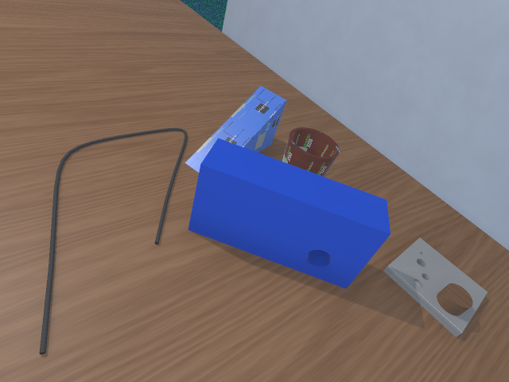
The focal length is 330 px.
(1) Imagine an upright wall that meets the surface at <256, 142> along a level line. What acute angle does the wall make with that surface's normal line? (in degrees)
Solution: 90
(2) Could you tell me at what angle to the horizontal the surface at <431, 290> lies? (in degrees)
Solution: 0
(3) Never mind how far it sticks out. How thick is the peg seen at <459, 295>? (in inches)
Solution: 1.1
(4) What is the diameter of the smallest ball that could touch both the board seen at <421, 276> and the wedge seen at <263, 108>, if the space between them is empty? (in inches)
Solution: 8.9
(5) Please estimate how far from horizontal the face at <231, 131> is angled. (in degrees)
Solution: 28
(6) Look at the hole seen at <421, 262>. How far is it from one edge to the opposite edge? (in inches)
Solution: 0.5
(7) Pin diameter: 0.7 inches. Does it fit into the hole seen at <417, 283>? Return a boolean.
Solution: false
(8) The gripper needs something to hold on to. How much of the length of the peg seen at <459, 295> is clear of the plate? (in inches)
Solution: 0.7
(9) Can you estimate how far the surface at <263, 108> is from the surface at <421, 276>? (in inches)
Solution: 11.4
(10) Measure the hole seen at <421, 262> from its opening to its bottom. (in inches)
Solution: 0.3
